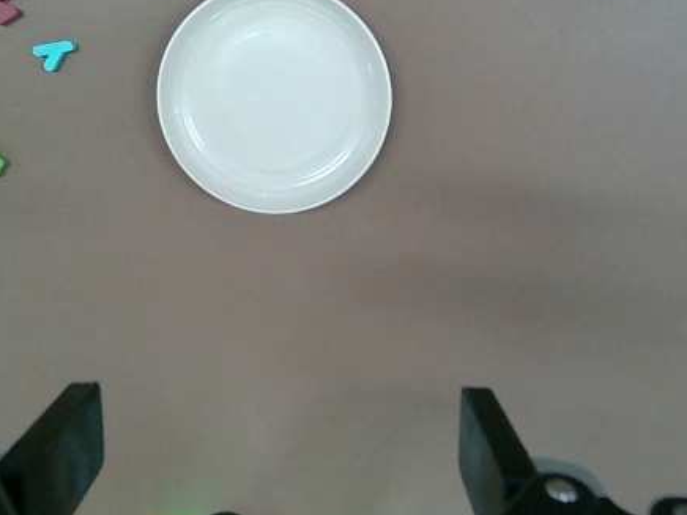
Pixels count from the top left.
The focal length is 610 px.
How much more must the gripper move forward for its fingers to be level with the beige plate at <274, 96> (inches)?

Around 15.2 in

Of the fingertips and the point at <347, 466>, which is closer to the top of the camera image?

The fingertips

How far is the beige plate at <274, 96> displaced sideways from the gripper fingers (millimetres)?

Left by 31 mm

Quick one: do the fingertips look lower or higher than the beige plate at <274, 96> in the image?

Lower

